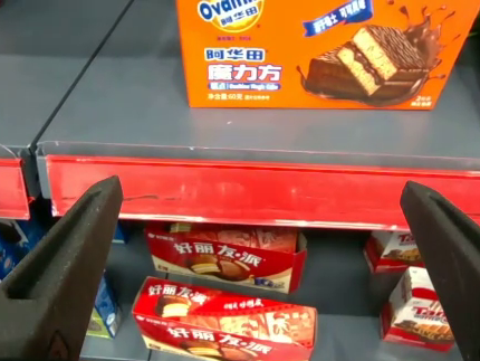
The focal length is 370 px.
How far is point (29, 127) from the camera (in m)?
0.252
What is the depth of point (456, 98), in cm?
27.7
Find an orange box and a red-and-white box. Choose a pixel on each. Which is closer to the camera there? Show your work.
Orange box: pixel (280, 54), depth ≈ 23.8 cm
Red-and-white box: pixel (216, 325), depth ≈ 48.2 cm
Compare the depths: 23.8 < 48.2
Closer to the camera: orange box
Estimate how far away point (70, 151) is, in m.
0.243
